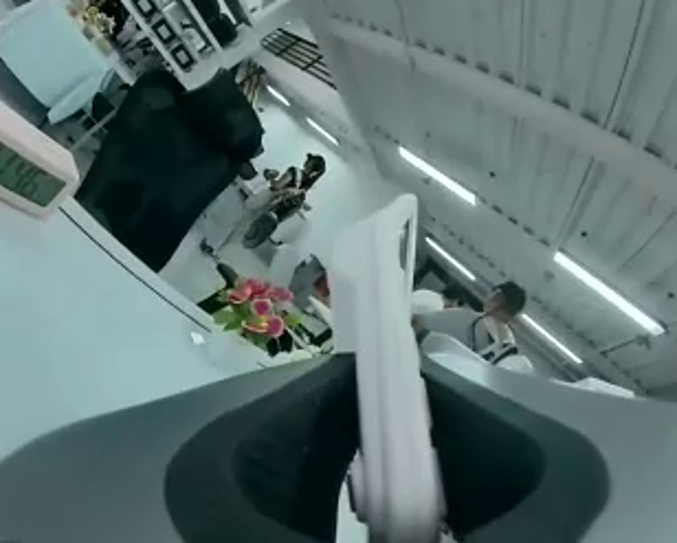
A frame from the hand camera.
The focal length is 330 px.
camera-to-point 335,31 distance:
3.22 m.
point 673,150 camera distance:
1.34 m.
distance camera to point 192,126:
0.82 m.
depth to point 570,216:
2.69 m.
